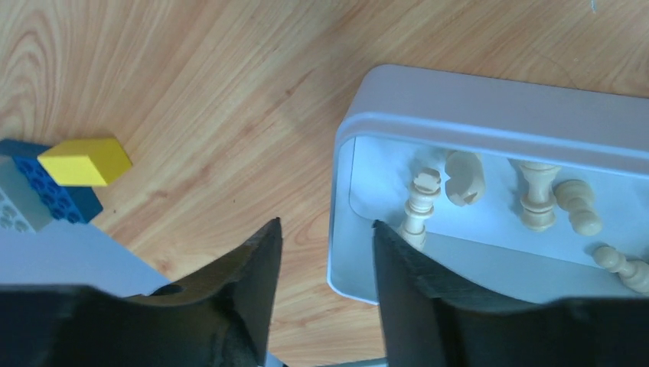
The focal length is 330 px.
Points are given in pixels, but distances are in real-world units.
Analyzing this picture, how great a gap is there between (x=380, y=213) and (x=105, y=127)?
197 mm

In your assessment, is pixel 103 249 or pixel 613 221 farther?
pixel 103 249

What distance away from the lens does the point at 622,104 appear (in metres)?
0.127

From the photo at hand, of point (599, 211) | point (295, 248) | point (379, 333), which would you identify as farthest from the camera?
point (379, 333)

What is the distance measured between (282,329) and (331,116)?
0.260m

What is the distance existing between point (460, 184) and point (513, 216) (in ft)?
0.201

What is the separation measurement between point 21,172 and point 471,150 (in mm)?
316

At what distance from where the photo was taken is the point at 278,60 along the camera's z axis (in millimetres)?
165

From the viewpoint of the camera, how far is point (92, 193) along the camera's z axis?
0.278 m

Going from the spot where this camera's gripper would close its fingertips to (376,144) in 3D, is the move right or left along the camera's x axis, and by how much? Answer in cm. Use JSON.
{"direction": "right", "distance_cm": 2.6}

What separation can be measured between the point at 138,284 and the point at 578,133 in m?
0.385

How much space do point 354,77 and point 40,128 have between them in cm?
24.7

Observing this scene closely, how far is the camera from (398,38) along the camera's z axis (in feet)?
0.475

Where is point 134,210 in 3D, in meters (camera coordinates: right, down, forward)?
(-0.169, 0.021, 0.282)

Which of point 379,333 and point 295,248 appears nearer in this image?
point 295,248

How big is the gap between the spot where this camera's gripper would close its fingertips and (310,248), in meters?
0.107

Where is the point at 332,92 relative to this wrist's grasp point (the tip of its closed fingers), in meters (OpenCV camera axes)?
(0.002, -0.065, 0.019)

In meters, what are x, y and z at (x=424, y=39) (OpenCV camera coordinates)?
(0.040, -0.064, 0.142)

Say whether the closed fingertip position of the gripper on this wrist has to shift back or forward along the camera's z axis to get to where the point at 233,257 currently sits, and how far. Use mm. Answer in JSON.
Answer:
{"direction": "back", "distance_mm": 52}

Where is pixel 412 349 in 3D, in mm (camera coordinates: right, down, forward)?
(20, 39, 79)

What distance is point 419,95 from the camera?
4.81 inches

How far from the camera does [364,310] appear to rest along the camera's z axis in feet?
0.934

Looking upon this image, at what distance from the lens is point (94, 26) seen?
0.592 ft

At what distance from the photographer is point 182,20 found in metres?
0.165

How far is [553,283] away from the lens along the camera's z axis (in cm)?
18.6

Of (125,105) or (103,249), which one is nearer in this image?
(125,105)

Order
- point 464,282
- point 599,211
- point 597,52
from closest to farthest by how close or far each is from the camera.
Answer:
point 464,282 → point 597,52 → point 599,211
